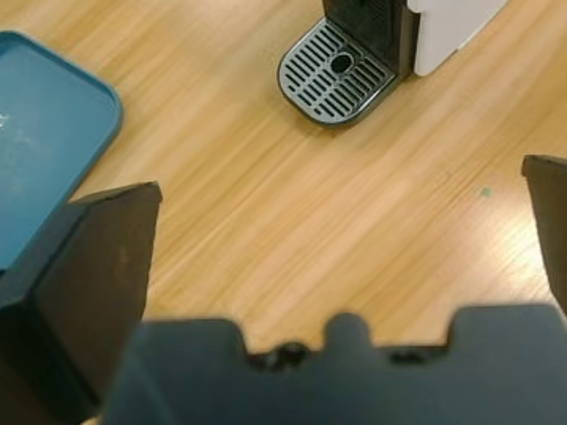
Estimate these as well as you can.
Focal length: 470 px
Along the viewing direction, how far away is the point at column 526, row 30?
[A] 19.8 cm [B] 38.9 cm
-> [B]
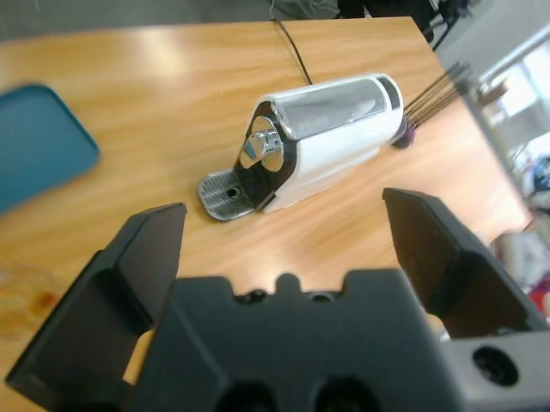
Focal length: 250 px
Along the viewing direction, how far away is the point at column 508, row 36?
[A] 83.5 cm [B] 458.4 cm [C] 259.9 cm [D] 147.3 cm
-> [D]
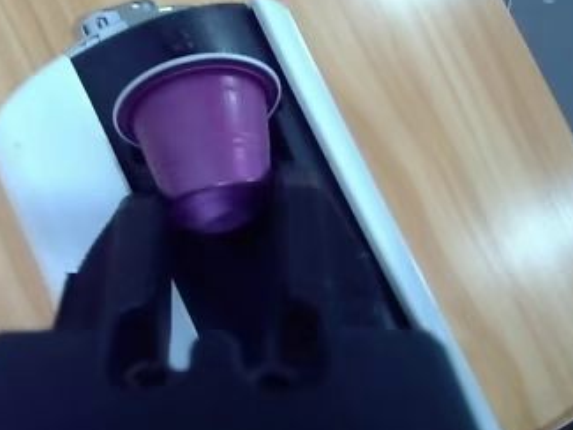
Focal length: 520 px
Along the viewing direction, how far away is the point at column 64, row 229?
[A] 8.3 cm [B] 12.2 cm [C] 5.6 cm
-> [B]
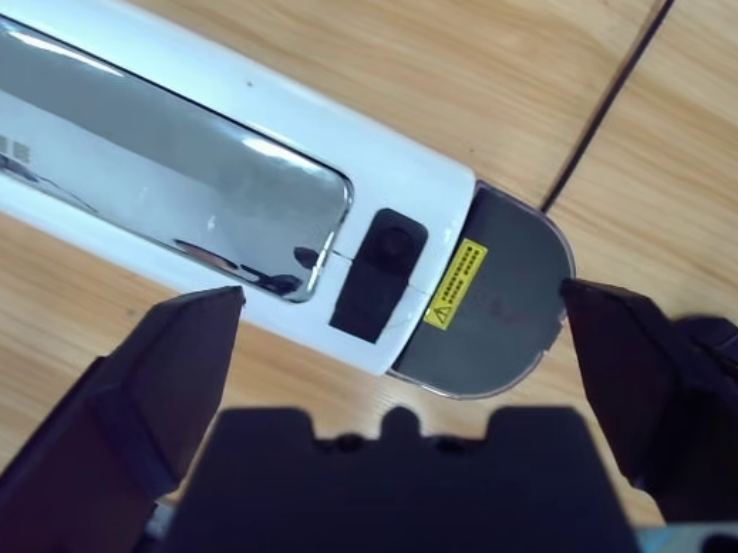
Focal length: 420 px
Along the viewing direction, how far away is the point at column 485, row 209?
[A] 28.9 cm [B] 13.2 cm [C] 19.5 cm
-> [C]
